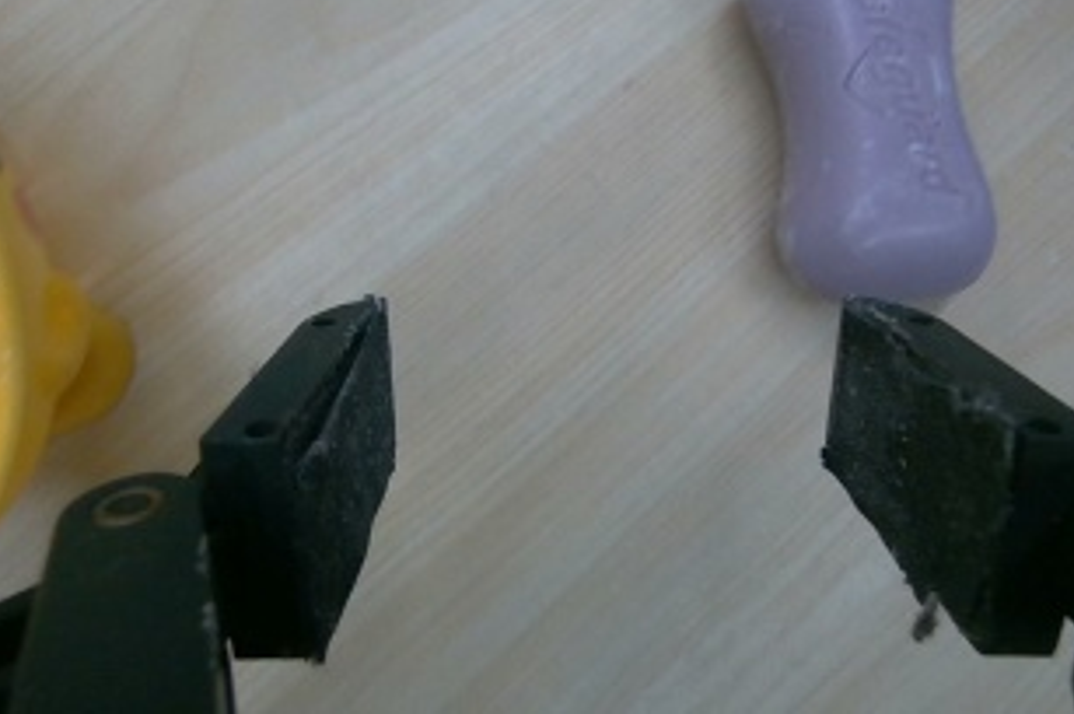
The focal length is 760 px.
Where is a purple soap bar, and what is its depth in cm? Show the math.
Pixel: (883, 197)
Edge pixels: (786, 119), (956, 95)
Size in pixels = sqrt((956 - 786)^2 + (119 - 95)^2) = 172 px
True size ≈ 3.7 cm
Distance from the camera = focal length * true size / size in pixels = 760 * 3.7 / 172 = 16.3 cm
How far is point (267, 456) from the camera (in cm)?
6.5
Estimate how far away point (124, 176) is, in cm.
17.0
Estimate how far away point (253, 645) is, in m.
0.069
